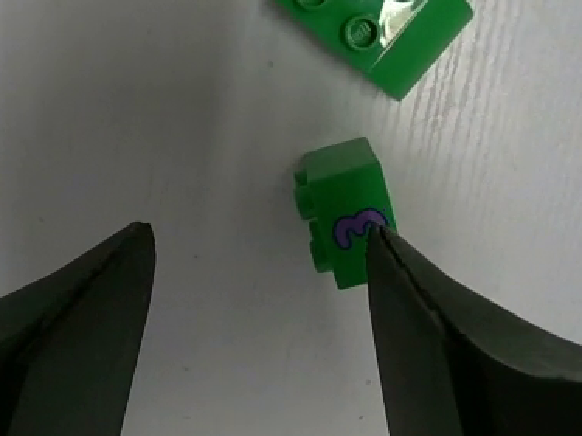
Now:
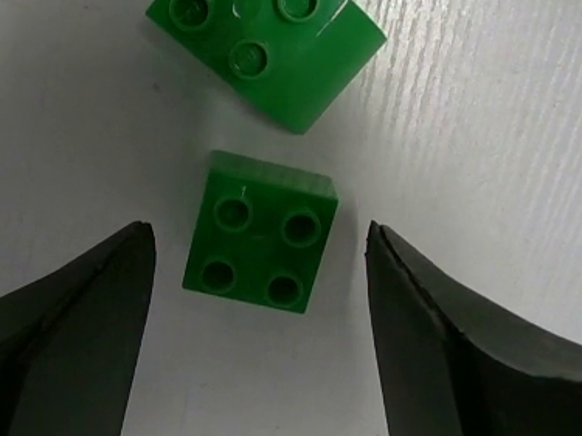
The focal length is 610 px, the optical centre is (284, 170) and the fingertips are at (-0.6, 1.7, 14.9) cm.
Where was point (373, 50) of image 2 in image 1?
[463, 24]
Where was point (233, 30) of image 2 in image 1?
[348, 8]
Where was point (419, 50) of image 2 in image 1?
[501, 25]
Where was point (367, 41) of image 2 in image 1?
[458, 16]
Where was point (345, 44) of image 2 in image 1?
[440, 18]
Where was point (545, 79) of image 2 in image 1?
out of view
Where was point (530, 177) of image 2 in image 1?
out of view
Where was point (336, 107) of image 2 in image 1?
[428, 77]
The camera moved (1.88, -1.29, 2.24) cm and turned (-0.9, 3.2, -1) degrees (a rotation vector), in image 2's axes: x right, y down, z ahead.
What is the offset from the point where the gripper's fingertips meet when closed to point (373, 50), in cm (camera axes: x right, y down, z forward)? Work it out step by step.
Match in image 1: (463, 24)
Lens distortion: small
Corrected for the turn = (463, 24) rotated by (0.9, -3.2, 1) degrees = (430, 19)
Parallax in x = 430 - 373 = 57 px
Pixels from centre = 430 - 284 = 146 px
Depth = (focal length · move right - pixels from centre · move ahead) / parallax = (610 · 1.88 - 146 · 2.24) / 57 = (1146.8 - 327.04) / 57 = 819.76 / 57 = 14.4 cm
Right of the camera = (x - centre x) · depth / focal length = (373 - 284) · 14.4 / 610 = 2.1 cm
Down from the camera = (y - centre y) · depth / focal length = (50 - 170) · 14.4 / 610 = -2.8 cm
Offset = (right, down, depth) - fingertips = (2.1, -2.8, 14.4) - (-0.6, 1.7, 14.9) = (2.7, -4.5, -0.5) cm
Between the fingers? no
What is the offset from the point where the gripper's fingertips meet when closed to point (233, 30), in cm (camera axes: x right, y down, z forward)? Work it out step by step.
Match in image 1: (348, 8)
Lens distortion: small
Corrected for the turn = (348, 8) rotated by (0.9, -3.2, 1) degrees = (317, -1)
Parallax in x = 317 - 233 = 84 px
Pixels from centre = 317 - 284 = 33 px
Depth = (focal length · move right - pixels from centre · move ahead) / parallax = (610 · 1.88 - 33 · 2.24) / 84 = (1146.8 - 73.92) / 84 = 1072.88 / 84 = 12.8 cm
Right of the camera = (x - centre x) · depth / focal length = (233 - 284) · 12.8 / 610 = -1.1 cm
Down from the camera = (y - centre y) · depth / focal length = (30 - 170) · 12.8 / 610 = -2.9 cm
Offset = (right, down, depth) - fingertips = (-1.1, -2.9, 12.8) - (-0.6, 1.7, 14.9) = (-0.5, -4.6, -2.1) cm
Between the fingers? no
